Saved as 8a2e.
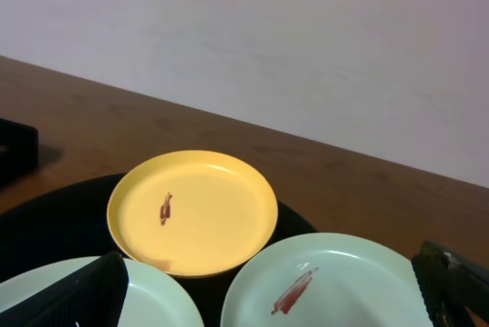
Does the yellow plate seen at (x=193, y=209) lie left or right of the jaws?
left
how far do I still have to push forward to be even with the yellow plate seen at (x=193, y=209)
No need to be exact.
approximately 9 inches
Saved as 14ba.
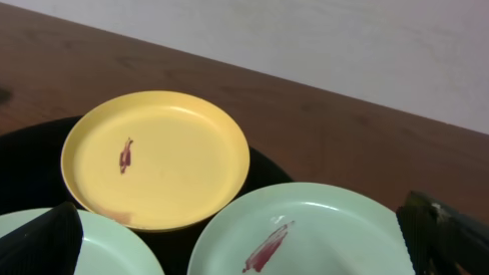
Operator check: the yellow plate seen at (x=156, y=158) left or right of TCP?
left
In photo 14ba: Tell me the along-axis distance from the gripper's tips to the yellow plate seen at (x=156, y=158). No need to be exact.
approximately 9 inches
